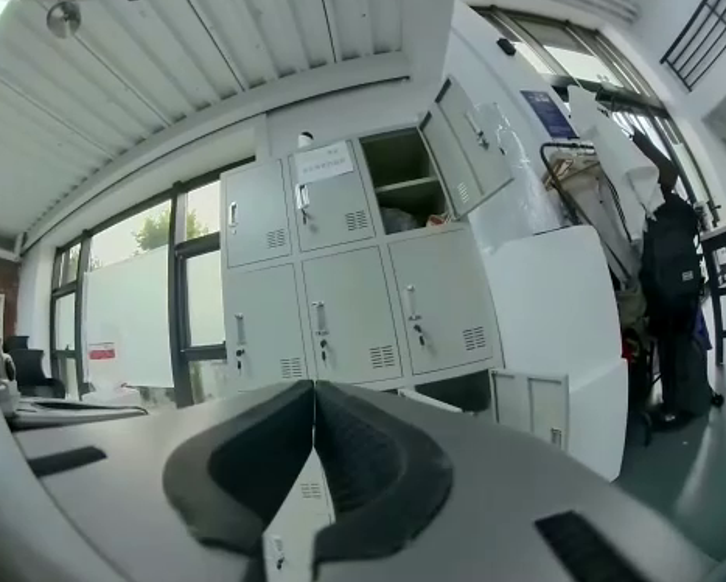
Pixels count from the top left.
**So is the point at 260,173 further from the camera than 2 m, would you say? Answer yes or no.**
no

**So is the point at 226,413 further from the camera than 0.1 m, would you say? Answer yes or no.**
no

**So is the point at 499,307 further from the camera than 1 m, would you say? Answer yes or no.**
no

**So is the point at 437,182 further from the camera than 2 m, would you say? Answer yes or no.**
no

